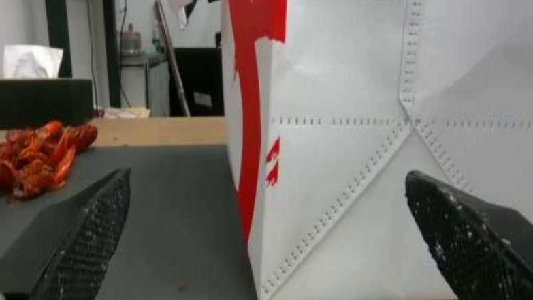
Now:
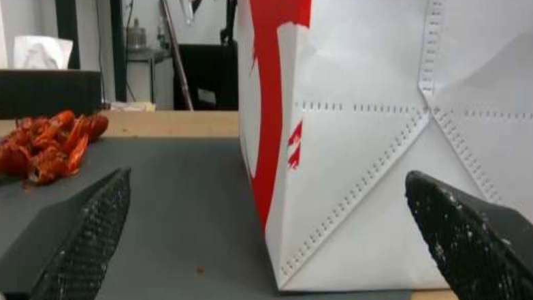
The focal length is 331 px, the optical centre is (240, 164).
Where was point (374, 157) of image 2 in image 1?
[354, 170]
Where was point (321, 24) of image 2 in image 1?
[297, 38]
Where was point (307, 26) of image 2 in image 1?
[282, 41]
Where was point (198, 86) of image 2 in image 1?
[194, 90]
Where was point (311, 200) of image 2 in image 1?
[291, 216]
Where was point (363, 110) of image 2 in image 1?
[342, 124]
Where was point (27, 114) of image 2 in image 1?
[14, 126]
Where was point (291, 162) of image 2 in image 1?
[269, 179]
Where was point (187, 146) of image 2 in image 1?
[177, 154]
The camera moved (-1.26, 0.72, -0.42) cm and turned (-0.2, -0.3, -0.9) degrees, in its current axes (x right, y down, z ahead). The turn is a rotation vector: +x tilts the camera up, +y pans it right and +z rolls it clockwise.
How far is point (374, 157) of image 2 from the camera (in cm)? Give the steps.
Same point in image 1: (354, 170)
Lens distortion: small
With the camera's turn undone = (354, 170) rotated by (0.2, 0.3, 0.9) degrees = (356, 171)
Parallax in x = 356 - 374 = -18 px
Pixels from centre = 356 - 240 = 116 px
Depth = (focal length * move right - pixels from centre * move ahead) / parallax = (331 * (-1.26) - 116 * (-0.42)) / (-18) = (-417.06 - (-48.72)) / (-18) = -368.34 / (-18) = 20.5 cm
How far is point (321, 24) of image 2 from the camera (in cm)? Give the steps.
Same point in image 1: (297, 38)
Lens distortion: small, but non-square pixels can throw off triangulation
Depth by eye ~ 18.6 cm
